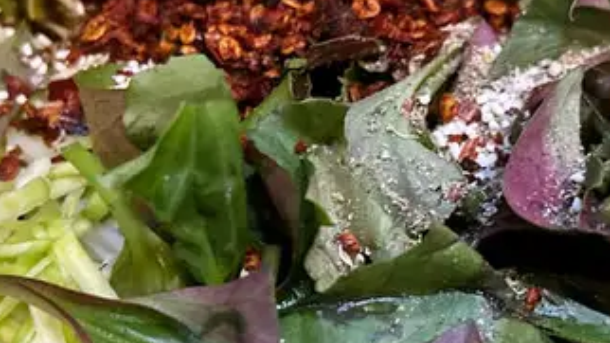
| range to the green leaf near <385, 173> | 8.6 in. |
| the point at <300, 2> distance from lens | 9.3 in. |
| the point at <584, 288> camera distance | 8.8 in. |
